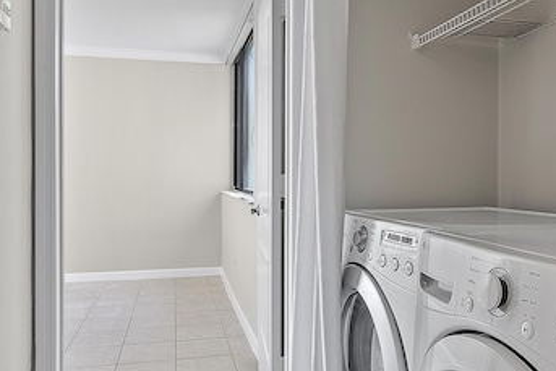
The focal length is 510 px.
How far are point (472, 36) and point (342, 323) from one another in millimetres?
1207

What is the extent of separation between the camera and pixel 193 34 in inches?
171

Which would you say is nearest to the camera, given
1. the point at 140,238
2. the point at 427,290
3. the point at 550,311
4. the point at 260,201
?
the point at 550,311

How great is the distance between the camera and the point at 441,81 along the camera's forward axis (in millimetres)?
1951

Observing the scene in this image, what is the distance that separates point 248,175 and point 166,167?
42.8 inches

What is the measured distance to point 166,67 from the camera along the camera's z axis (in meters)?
5.20

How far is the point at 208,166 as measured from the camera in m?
5.32

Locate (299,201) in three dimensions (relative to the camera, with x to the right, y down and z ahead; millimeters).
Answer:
(71, 52, 1667)

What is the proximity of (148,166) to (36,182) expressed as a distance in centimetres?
353

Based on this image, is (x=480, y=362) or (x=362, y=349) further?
(x=362, y=349)

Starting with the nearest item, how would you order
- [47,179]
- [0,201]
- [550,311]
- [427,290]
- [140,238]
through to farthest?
[550,311] → [427,290] → [0,201] → [47,179] → [140,238]

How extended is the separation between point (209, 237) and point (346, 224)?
12.8 feet

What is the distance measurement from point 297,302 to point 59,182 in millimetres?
888

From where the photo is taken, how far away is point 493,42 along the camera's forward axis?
6.52ft

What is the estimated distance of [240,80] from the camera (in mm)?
5014

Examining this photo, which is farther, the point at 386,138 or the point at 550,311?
the point at 386,138

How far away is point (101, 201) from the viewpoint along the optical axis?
5127 millimetres

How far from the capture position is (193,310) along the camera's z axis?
161 inches

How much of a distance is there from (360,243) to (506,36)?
3.58 feet

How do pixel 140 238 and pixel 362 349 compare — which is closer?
pixel 362 349

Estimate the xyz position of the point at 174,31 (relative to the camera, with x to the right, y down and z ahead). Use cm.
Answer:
(-85, -128, 426)

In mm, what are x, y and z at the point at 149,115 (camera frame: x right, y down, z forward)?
(-1276, -702, 5203)

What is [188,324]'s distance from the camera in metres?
3.71
